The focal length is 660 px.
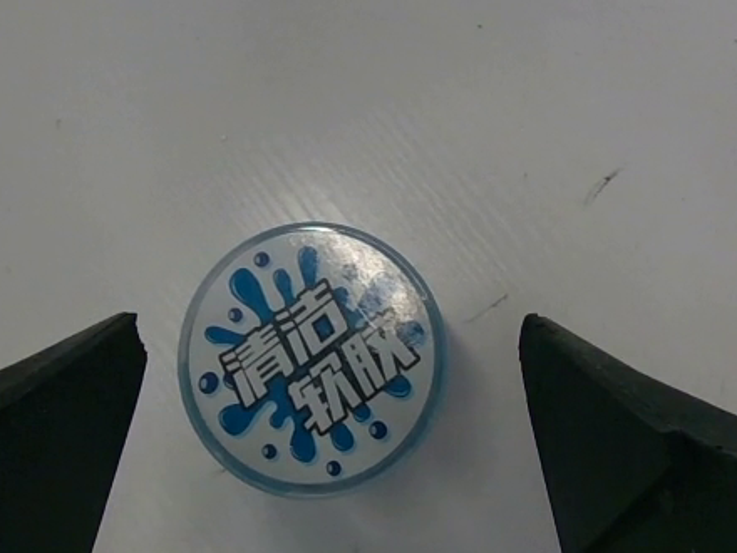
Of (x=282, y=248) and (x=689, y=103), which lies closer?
(x=282, y=248)

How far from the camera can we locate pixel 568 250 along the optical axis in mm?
218

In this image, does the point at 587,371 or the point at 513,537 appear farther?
the point at 513,537

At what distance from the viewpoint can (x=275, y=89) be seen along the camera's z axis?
23.3 centimetres

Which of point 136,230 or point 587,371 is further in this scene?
point 136,230

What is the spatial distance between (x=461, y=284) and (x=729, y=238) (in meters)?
0.09

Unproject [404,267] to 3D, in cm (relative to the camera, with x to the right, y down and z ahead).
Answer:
(0.8, -0.2, 15.2)

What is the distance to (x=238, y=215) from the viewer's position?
22.8cm

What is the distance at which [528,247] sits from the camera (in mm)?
219

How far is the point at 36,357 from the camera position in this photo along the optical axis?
0.11m

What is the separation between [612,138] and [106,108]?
18.1cm

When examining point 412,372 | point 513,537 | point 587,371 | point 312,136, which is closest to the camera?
point 587,371

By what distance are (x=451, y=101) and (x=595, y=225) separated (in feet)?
0.21

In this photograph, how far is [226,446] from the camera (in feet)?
0.49

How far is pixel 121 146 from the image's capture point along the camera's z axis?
0.772ft

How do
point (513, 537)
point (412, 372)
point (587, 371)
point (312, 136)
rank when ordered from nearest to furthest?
point (587, 371) → point (412, 372) → point (513, 537) → point (312, 136)

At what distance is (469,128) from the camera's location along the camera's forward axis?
225 mm

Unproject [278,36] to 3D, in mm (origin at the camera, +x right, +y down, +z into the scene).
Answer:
(-33, -88, 235)

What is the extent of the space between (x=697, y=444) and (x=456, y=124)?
0.538 ft

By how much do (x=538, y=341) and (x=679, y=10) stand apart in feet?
0.51

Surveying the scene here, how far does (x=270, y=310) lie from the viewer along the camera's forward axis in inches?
6.05

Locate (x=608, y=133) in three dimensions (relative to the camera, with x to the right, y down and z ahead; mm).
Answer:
(81, -48, 221)

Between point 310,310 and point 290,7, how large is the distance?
0.14 m
